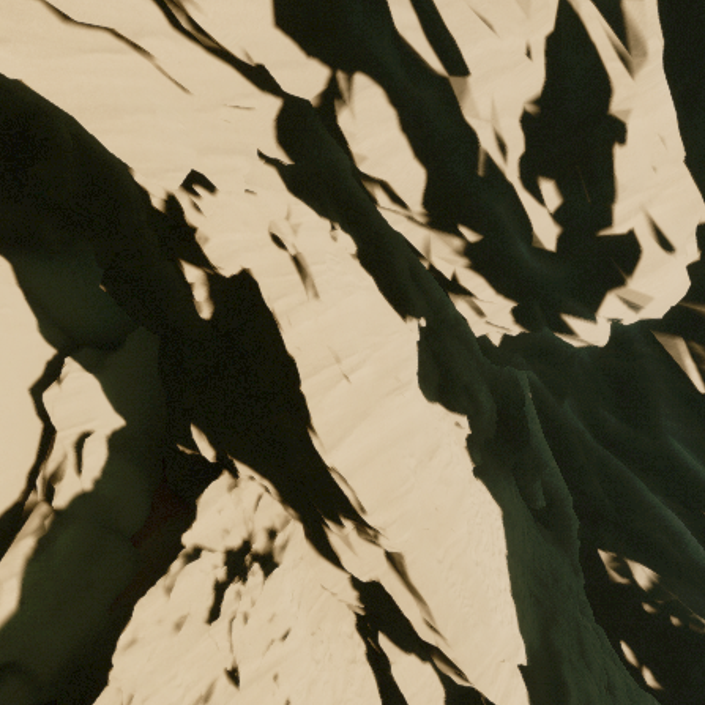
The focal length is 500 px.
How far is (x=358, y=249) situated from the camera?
14.1m

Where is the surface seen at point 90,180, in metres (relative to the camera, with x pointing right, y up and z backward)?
(-7.35, 4.88, -13.84)

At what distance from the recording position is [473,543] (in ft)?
59.4

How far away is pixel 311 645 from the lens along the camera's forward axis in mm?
14486

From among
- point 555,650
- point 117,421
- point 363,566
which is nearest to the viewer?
point 363,566

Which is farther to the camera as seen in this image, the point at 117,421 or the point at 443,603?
the point at 117,421

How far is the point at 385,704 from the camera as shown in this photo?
19507 mm

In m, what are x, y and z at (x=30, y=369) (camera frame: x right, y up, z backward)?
(-10.59, -0.47, -17.00)

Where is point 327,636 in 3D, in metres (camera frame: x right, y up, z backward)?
(-0.71, -8.11, -15.71)

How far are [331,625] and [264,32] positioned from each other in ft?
51.8

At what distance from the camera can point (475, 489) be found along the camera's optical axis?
20.0 metres

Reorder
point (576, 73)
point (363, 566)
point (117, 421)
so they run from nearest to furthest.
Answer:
point (576, 73), point (363, 566), point (117, 421)

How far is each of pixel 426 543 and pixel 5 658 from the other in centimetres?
1051

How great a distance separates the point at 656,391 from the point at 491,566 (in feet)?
26.7

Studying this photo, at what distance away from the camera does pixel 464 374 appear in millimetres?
18888

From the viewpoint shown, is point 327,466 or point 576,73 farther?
point 327,466

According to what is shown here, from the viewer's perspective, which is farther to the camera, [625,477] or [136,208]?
[625,477]

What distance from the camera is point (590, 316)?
13.2 m

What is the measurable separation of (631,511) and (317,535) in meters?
13.3

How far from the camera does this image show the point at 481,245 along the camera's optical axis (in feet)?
41.3

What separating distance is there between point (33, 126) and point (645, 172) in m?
17.2

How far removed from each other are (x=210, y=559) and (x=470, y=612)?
8.06m

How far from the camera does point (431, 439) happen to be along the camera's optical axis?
1633 cm
